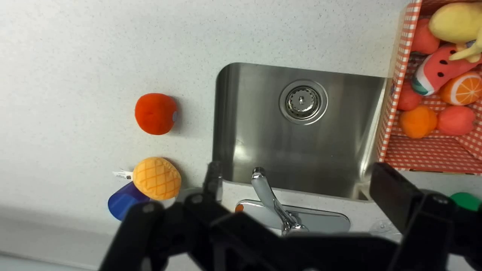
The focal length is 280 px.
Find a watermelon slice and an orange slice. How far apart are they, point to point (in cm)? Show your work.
Watermelon slice: pixel (439, 69), depth ≈ 41.0 cm
Orange slice: pixel (461, 91), depth ≈ 43.8 cm
Offset in the image plane ≈ 6.1 cm
Depth offset = 43.8 - 41.0 = 2.8 cm
Distance = √(offset in the image plane² + depth offset²) = √(6.1² + 2.8²) = 6.7 cm
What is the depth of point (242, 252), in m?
0.083
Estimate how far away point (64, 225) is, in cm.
75.0
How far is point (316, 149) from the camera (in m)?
0.601
